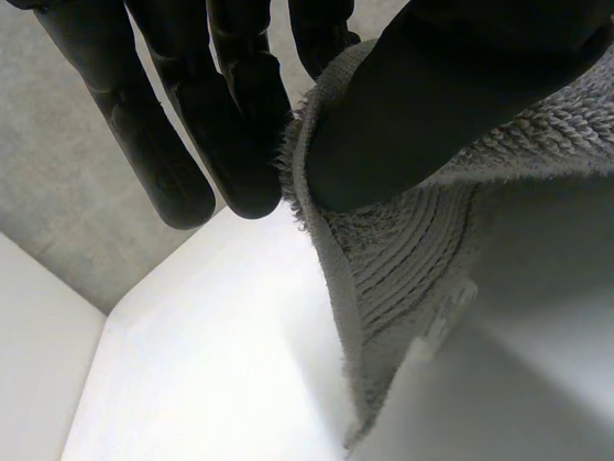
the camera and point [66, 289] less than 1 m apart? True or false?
true
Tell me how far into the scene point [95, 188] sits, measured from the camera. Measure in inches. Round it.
26 in
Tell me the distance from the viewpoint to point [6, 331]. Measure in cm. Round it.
49 cm
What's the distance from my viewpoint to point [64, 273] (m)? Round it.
0.67 m
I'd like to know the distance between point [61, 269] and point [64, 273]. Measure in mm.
9 mm
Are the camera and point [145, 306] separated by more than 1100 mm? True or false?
false
